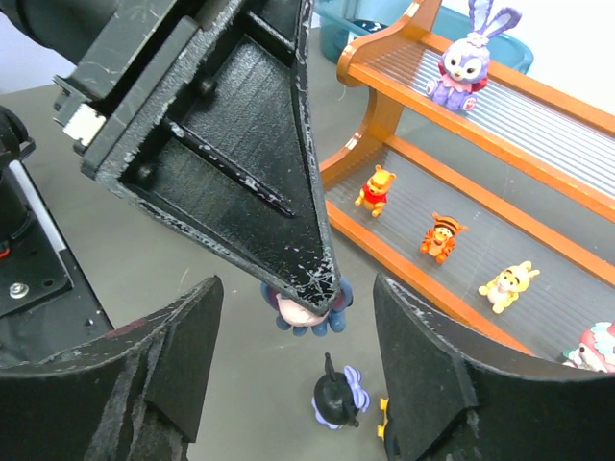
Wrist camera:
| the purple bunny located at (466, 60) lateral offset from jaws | right: 126 mm |
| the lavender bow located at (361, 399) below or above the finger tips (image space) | below |
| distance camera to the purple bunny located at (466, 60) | 284 mm |
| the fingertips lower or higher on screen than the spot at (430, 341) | higher |
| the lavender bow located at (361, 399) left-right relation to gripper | right |
